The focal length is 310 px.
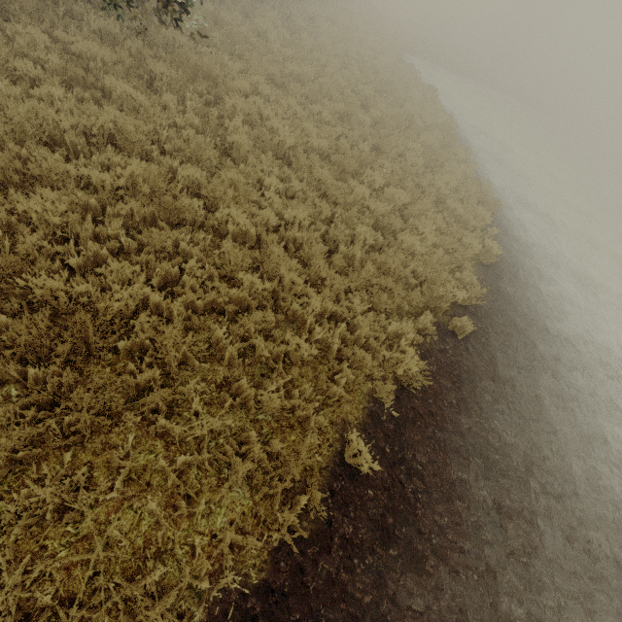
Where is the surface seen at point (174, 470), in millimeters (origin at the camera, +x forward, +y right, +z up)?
(3379, -1484, -1737)

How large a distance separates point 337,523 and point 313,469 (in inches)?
25.4

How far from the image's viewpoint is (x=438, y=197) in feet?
35.0

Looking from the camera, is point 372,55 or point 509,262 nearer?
point 509,262

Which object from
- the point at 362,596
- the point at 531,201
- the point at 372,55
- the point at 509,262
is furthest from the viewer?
the point at 372,55

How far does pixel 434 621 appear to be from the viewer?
3.60 m

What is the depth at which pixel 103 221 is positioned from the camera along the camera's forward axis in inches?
191

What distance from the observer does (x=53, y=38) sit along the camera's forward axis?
6.96 m

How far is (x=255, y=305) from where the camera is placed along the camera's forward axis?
4.71 metres

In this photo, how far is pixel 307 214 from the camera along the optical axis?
630 centimetres

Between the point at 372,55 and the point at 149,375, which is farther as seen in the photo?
the point at 372,55

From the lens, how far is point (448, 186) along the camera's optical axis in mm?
11133

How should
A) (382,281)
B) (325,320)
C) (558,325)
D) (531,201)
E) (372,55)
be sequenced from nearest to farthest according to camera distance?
(325,320) → (382,281) → (558,325) → (531,201) → (372,55)

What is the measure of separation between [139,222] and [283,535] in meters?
4.77

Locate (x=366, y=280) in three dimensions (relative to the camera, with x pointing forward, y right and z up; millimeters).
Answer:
(6387, 1148, 629)

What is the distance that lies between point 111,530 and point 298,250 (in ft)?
16.6

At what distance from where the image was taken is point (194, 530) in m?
3.16

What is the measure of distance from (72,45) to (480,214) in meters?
11.8

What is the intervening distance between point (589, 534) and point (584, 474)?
1.17 metres

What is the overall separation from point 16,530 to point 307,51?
17231 millimetres

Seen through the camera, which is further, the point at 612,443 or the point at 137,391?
the point at 612,443

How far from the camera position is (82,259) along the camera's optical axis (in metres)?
4.10
